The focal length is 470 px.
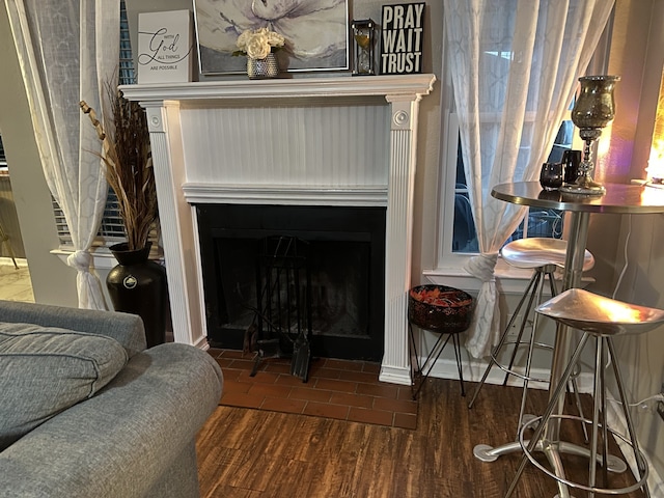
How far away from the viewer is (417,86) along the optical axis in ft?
7.02

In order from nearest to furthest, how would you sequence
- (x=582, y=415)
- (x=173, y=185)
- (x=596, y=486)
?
(x=596, y=486) → (x=582, y=415) → (x=173, y=185)

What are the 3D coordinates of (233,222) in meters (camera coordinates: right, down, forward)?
(-0.56, -0.15, 2.72)

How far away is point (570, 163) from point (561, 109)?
0.45 metres

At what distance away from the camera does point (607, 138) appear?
86.0 inches

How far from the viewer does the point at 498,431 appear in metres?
2.19

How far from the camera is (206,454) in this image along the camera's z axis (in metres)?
2.04

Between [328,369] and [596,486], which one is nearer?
[596,486]

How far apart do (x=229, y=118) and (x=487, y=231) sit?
148cm

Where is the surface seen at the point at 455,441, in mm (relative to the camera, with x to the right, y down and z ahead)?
(556, 863, 2121)

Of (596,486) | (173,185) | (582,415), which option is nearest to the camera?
(596,486)

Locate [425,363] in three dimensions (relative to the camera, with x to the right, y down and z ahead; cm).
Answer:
(51, 62, 258)

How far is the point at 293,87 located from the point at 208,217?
3.03 ft

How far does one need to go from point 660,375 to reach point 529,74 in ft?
4.40

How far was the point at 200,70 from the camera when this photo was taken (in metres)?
2.50

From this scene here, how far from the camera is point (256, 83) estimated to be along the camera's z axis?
90.8 inches

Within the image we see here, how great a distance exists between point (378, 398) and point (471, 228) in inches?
40.2

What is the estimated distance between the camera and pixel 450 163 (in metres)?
2.42

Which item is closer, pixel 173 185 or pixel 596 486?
pixel 596 486

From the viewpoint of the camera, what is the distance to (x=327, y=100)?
2422 millimetres

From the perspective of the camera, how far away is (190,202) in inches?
107

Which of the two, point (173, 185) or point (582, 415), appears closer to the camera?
point (582, 415)

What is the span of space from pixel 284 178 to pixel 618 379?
5.87 feet
